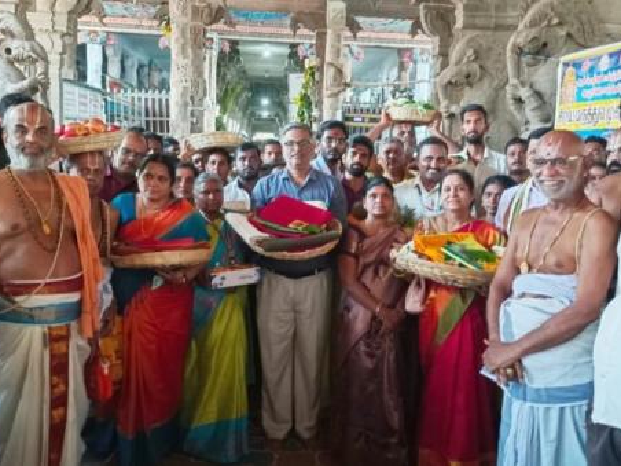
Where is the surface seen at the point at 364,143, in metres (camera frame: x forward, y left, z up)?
(3.96, -0.38, 0.63)

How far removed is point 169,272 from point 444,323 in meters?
1.34

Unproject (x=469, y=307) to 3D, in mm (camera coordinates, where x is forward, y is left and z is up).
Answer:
(2637, -746, -349)

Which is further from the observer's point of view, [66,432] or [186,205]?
[186,205]

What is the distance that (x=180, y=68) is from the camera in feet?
34.9

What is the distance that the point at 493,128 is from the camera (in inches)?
316

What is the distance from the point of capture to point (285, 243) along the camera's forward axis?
2.84 m

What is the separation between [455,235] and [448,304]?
1.08 ft

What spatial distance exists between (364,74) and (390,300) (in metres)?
20.3

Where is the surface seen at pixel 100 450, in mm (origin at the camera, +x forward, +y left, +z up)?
(3100, 1131, -1174)

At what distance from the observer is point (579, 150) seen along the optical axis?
1.98 metres

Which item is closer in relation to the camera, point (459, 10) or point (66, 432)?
point (66, 432)

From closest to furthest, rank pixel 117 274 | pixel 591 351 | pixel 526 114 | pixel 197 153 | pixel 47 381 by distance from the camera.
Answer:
pixel 591 351 < pixel 47 381 < pixel 117 274 < pixel 197 153 < pixel 526 114

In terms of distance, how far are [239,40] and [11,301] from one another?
15.9 meters

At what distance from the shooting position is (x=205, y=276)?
298 centimetres

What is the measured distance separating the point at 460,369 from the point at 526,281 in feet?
2.45

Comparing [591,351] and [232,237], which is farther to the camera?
[232,237]

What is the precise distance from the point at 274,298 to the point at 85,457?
1.31 m

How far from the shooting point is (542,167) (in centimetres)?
201

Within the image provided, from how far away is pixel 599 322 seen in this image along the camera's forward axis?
1.94 meters

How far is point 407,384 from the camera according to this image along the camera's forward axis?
2.98 metres

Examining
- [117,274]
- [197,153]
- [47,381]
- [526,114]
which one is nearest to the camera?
[47,381]

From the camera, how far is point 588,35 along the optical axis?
723cm
